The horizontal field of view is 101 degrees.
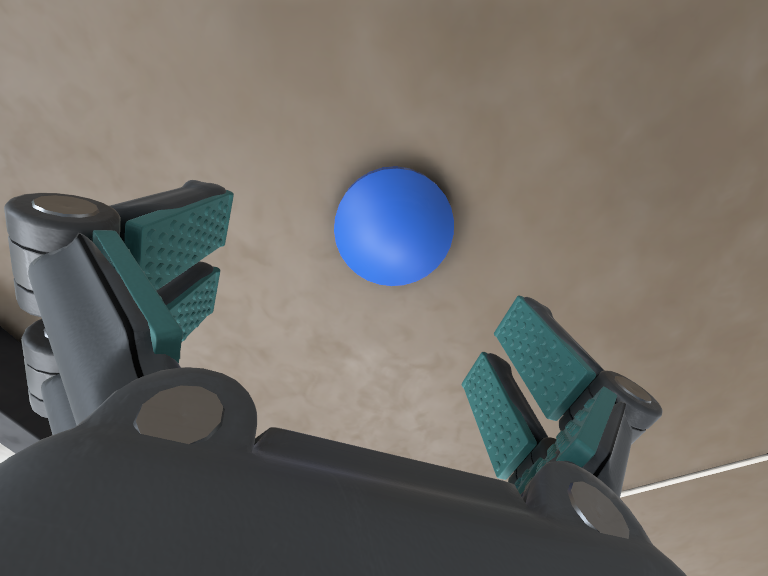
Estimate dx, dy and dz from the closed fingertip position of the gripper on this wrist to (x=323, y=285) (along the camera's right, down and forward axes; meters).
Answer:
(-0.045, -0.008, 0.145)

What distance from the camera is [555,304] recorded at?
287mm

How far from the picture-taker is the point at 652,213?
25.2cm

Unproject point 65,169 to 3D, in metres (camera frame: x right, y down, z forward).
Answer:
(-0.228, -0.085, 0.228)

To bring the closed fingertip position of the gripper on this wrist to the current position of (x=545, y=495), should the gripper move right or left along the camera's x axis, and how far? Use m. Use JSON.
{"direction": "right", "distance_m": 0.030}

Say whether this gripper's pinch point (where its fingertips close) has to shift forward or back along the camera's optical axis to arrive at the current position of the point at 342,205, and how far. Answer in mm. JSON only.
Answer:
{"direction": "forward", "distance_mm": 98}

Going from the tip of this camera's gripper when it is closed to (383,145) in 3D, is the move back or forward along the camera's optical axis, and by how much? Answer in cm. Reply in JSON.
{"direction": "forward", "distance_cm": 9.7}

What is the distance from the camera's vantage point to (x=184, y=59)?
0.201m

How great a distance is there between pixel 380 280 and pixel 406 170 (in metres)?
0.083

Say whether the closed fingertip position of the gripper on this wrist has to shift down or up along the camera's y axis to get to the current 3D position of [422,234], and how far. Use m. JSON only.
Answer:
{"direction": "up", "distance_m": 0.043}

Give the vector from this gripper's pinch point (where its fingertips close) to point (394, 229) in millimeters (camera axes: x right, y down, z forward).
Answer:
(15, -45, 86)

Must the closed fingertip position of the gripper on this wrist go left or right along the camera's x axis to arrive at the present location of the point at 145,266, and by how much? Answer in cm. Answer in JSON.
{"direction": "left", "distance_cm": 4.7}

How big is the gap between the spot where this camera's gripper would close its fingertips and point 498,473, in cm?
7.7

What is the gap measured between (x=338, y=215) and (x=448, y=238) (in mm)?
83

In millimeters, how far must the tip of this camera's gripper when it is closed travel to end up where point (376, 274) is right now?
111

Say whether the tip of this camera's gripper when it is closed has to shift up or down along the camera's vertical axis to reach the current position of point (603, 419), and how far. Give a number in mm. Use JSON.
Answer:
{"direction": "down", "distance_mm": 23}

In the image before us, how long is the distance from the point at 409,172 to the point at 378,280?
83 mm

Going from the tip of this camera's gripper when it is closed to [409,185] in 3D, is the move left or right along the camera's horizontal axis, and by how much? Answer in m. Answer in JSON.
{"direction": "right", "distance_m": 0.025}

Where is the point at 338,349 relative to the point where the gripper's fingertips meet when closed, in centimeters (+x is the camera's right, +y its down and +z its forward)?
(-3.6, 5.3, 17.5)

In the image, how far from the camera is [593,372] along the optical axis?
0.089 meters
